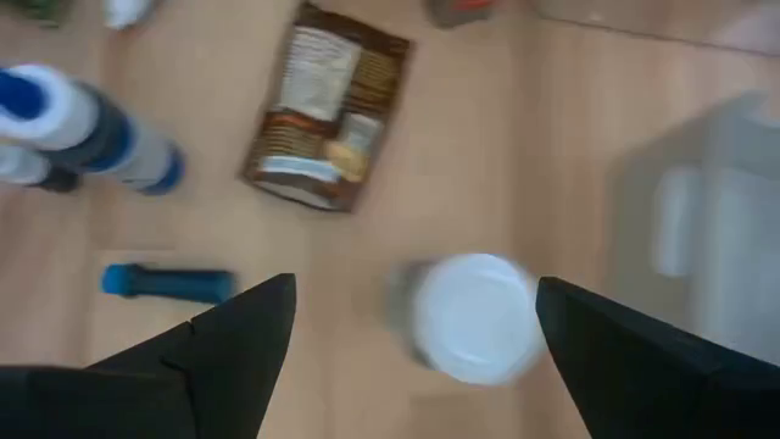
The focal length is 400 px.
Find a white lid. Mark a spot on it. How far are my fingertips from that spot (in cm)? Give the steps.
Where the fingertips would meet: at (424, 288), depth ≈ 10.9 cm
White lid: at (479, 318), depth ≈ 13.4 cm
Ahead = object depth - fingertip depth = 13.4 - 10.9 = 2.5 cm
Right of the fingertips ≈ 2.1 cm
Down from the fingertips ≈ 1.5 cm
Total distance = √(ahead² + right² + down²) = √(2.5² + 2.1² + 1.5²) = 3.6 cm
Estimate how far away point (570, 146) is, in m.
0.259
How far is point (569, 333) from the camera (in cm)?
9.0
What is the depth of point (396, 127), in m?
0.247
